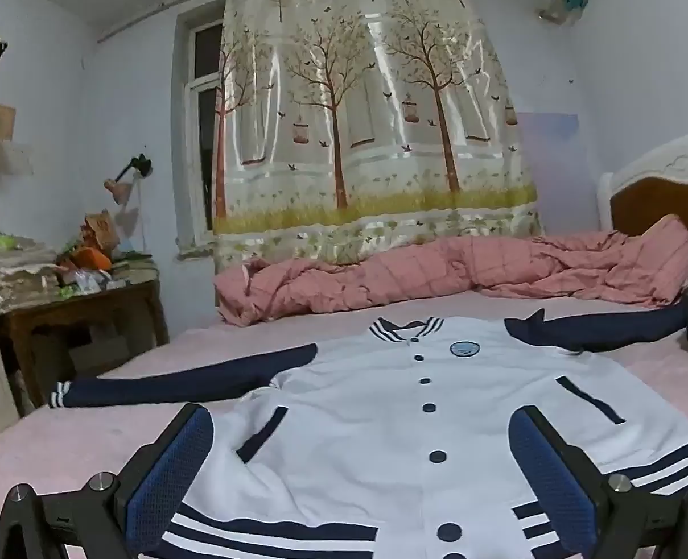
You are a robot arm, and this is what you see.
point (481, 520) range from camera: 20 cm
point (139, 385) or point (417, 326) farther away: point (417, 326)
estimated 3D distance, point (637, 282) to point (481, 520): 90 cm
which farther point (392, 474) vs point (551, 65): point (551, 65)
closer: point (275, 178) or point (637, 282): point (637, 282)
